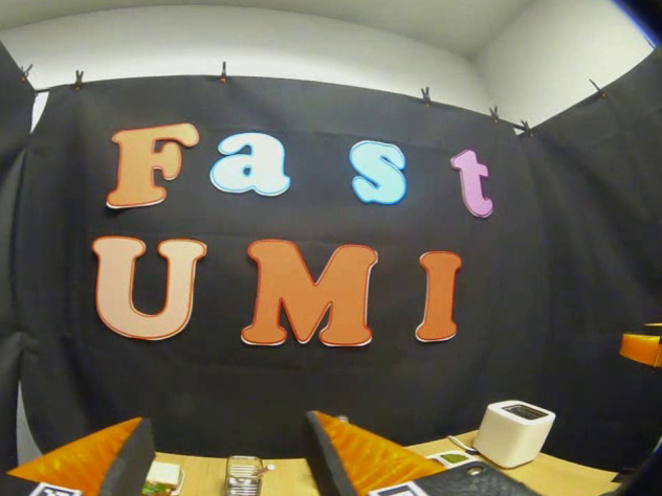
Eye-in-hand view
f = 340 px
I want to know how far the spot at (x=25, y=189) is from the camera.

672 mm

Is the spot at (x=228, y=8) out past 700 mm from the camera?

yes

From the camera, how far is the spot at (x=86, y=97)?

831 mm

Is the spot at (x=220, y=175) less than 2200 mm out from the lens?

yes

Give the depth of the spot at (x=137, y=102) relative to the camera.

885 mm

